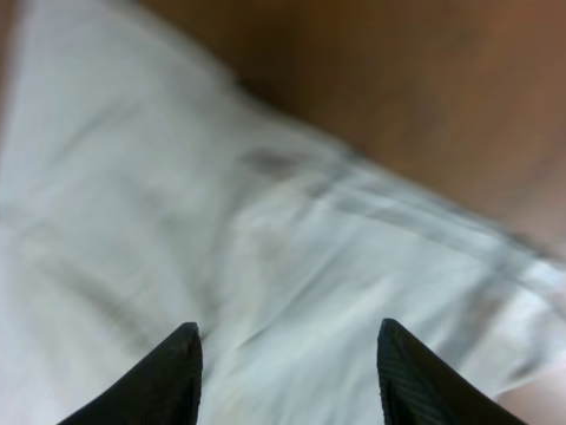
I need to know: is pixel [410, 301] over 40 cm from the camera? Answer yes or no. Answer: no
